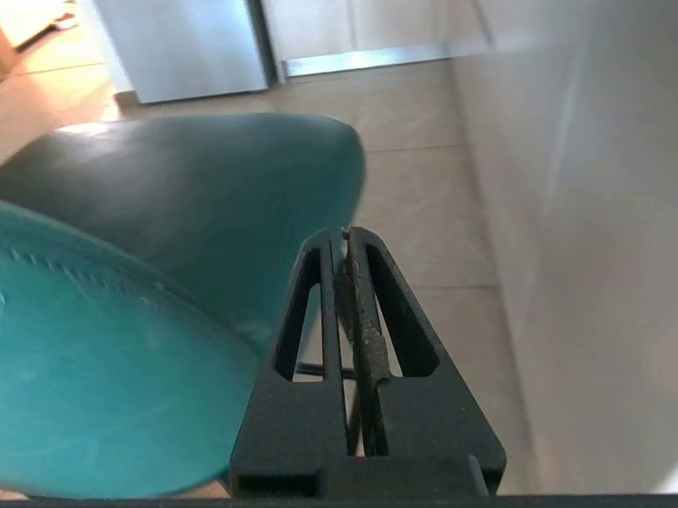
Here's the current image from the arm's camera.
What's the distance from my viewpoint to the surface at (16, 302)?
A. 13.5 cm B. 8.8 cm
A. 13.5 cm
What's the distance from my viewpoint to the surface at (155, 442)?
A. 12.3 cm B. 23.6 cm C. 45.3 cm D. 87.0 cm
B. 23.6 cm
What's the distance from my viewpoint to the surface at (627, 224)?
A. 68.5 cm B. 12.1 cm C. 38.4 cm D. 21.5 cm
C. 38.4 cm
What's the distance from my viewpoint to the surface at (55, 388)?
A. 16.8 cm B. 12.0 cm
A. 16.8 cm
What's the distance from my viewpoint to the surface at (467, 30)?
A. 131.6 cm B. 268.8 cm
A. 131.6 cm
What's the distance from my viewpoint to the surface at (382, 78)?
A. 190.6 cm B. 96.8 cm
A. 190.6 cm
